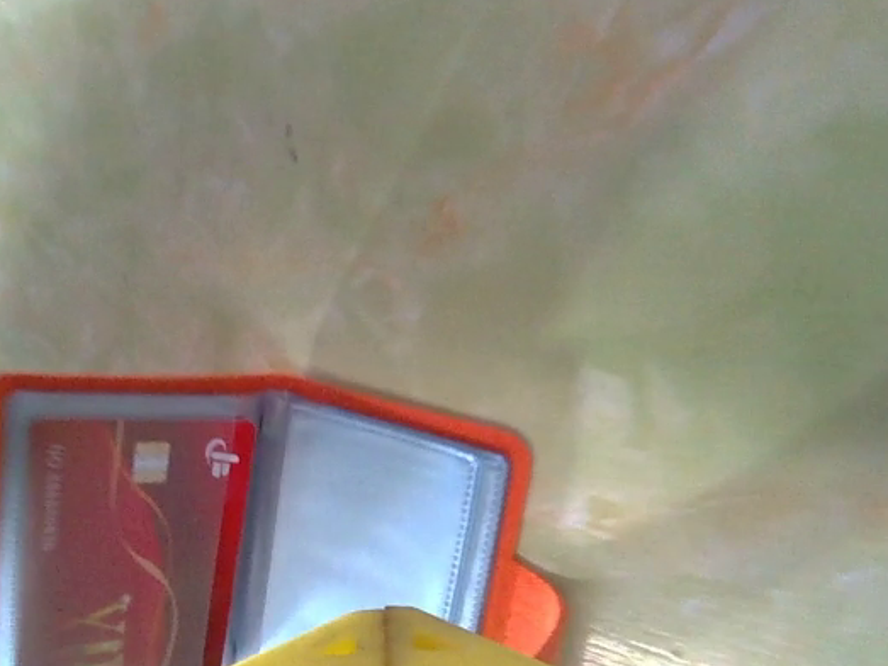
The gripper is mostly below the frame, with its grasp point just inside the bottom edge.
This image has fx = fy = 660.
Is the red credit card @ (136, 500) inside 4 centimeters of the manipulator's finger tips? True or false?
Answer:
false
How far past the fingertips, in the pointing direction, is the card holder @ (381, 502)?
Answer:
7.0 centimeters
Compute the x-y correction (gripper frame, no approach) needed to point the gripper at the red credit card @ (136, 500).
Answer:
6.2 centimeters left, 2.6 centimeters down
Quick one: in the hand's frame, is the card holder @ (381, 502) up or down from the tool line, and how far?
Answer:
2.5 centimeters down
